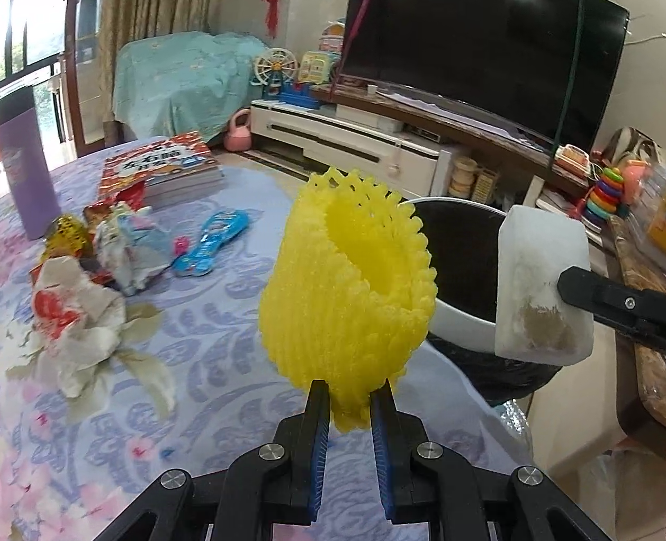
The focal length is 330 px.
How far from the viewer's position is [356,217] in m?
0.140

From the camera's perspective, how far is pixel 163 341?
0.214m

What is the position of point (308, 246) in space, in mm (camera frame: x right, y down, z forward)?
(-9, -9, 117)

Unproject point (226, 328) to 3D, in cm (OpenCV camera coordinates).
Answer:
(-7.7, 4.0, 22.9)

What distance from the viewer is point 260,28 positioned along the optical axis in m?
1.761

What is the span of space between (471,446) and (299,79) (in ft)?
6.221

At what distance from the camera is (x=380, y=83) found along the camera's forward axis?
4.633 ft

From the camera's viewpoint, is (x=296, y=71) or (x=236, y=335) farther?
(x=296, y=71)

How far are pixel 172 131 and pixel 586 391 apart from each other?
2.015 metres

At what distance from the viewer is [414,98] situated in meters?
1.339

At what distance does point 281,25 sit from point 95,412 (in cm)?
225.3

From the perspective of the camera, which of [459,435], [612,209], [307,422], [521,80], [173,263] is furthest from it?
[521,80]

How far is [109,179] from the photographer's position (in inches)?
14.31

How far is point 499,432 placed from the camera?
7.14 inches

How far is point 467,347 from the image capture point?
24.0 cm

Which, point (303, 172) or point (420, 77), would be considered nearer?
point (420, 77)

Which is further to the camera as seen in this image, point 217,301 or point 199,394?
point 217,301

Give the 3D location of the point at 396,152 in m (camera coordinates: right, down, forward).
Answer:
(0.256, -0.497, 1.308)

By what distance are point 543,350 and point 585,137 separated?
4.294 ft

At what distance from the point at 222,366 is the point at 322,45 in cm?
199.4

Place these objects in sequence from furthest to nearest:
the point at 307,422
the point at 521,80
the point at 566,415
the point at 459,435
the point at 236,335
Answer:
the point at 521,80 > the point at 566,415 > the point at 236,335 > the point at 459,435 > the point at 307,422

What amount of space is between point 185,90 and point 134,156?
1428 mm

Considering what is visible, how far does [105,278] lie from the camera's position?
0.240 meters
